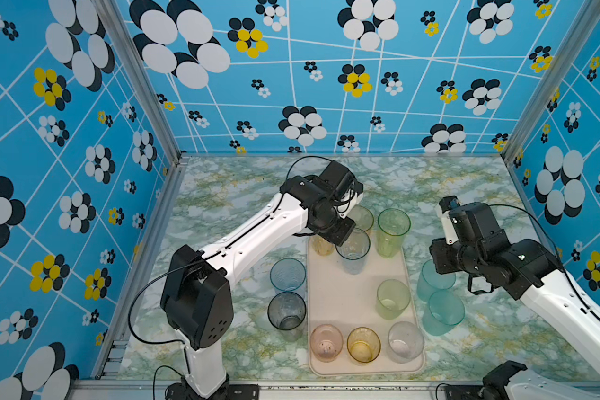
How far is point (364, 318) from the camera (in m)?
0.86
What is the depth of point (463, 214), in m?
0.58
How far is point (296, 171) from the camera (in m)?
1.19
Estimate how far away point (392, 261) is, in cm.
96.3
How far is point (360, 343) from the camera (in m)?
0.83
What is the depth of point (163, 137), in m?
1.19
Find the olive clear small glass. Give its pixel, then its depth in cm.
(364, 345), 82.6 cm
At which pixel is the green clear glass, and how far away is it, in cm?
(401, 223), 90.7 cm
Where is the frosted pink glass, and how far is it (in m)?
(326, 341), 0.831 m
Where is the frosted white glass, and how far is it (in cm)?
(405, 343), 82.4 cm
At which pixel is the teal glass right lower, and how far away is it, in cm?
(441, 315), 86.6 cm
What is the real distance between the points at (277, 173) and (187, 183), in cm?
30.2
